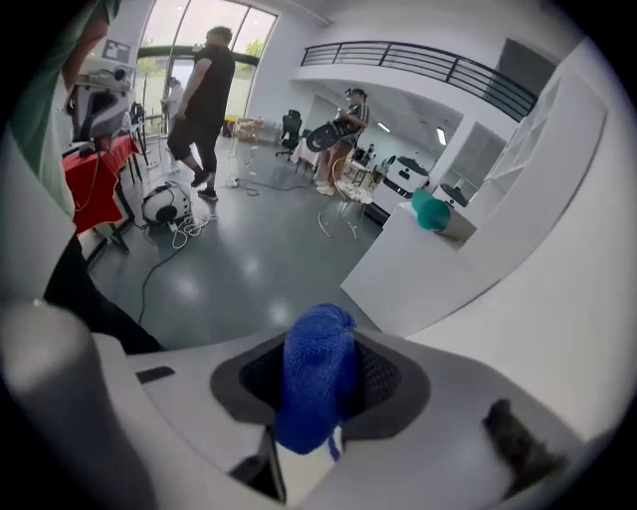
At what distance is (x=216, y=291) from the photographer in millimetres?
838

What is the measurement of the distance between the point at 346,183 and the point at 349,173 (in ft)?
6.438

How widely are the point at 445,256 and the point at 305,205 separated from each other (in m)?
1.639

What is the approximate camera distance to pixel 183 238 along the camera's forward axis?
0.965 m

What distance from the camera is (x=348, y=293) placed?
45.49 inches

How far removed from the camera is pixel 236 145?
2916 mm

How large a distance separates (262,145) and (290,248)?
3.800m

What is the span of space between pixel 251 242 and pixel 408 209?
116.0 cm

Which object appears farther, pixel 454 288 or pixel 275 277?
pixel 275 277

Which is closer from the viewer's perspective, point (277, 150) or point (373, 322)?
point (373, 322)

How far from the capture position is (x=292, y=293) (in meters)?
1.024

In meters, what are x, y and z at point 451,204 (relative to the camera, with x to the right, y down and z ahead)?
(1.656, -0.642, 1.502)

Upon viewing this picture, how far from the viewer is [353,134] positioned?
165.8 cm

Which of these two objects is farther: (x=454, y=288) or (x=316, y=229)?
(x=316, y=229)

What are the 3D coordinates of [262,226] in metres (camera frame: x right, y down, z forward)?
(-0.560, -0.274, 1.369)

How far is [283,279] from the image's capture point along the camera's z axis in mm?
1076

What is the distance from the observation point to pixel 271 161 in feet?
8.779

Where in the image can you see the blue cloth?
(317, 380)
